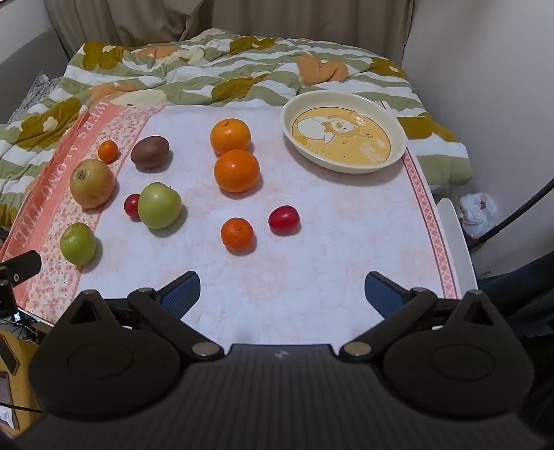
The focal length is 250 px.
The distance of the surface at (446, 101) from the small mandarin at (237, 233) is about 1.065m.
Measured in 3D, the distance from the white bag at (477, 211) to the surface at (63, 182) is 1.076m.
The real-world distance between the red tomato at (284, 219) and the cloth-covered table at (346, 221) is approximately 0.081m.
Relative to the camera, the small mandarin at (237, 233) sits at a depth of 0.270m.
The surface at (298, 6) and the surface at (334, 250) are 1.409m apart.
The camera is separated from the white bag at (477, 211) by 0.660m.
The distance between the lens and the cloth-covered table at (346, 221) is 0.314m.
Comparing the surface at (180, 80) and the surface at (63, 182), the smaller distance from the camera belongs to the surface at (63, 182).
